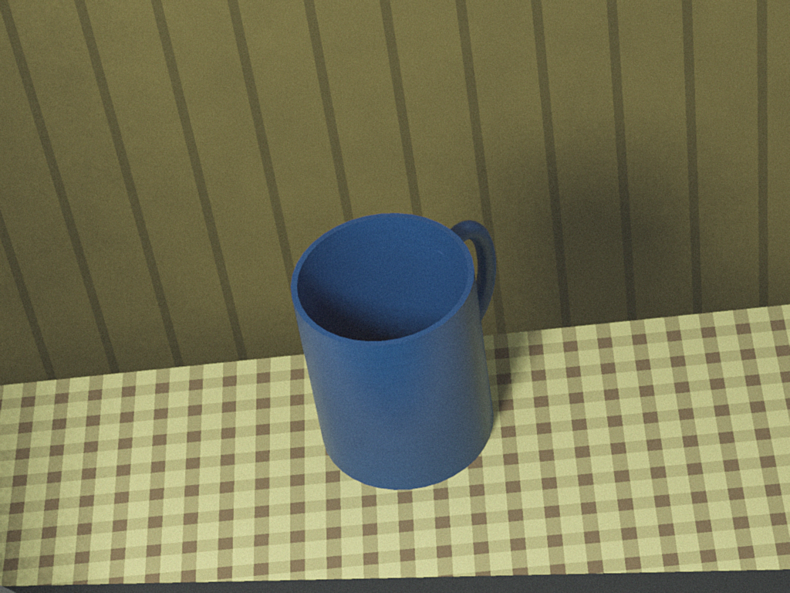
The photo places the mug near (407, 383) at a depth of 1.1 meters.
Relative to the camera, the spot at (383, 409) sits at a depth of 1.2 meters.
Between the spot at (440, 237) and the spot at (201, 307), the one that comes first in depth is the spot at (440, 237).
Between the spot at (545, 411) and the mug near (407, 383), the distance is 0.1 meters.
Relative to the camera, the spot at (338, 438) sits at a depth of 1.2 meters.
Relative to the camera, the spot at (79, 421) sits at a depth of 1.3 meters.
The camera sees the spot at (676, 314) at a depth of 1.7 meters.
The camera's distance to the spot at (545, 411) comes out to 1.2 meters.
